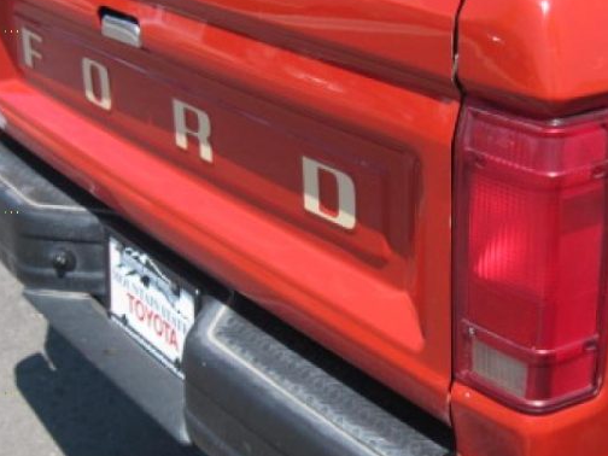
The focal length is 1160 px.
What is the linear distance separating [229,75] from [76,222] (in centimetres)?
83

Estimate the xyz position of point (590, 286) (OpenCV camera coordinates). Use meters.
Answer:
(0.42, 0.09, 1.69)

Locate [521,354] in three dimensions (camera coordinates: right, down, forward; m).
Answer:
(0.33, 0.19, 1.72)

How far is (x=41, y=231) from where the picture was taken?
2.84 metres

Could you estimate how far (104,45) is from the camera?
8.62ft

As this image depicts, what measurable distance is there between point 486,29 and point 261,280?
0.81m

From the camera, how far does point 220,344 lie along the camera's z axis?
2.27 metres

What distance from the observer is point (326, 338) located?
2120mm

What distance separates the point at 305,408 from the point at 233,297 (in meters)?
0.45

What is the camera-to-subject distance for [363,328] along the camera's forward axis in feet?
6.59

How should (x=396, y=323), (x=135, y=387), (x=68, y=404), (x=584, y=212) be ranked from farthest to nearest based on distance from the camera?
(x=68, y=404) > (x=135, y=387) > (x=396, y=323) > (x=584, y=212)

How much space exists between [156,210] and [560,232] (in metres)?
1.12

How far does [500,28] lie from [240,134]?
79cm

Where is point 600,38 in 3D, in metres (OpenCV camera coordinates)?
(0.41, -0.26, 1.57)

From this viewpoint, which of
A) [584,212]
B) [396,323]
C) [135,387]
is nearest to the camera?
[584,212]

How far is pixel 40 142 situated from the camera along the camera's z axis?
2.94 meters

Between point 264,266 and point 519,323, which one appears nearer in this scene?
point 519,323

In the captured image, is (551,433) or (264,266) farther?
(264,266)

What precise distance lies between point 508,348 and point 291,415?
0.48 meters

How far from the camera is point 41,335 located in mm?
3983

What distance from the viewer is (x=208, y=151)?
240 centimetres

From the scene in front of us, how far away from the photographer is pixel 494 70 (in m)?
1.61
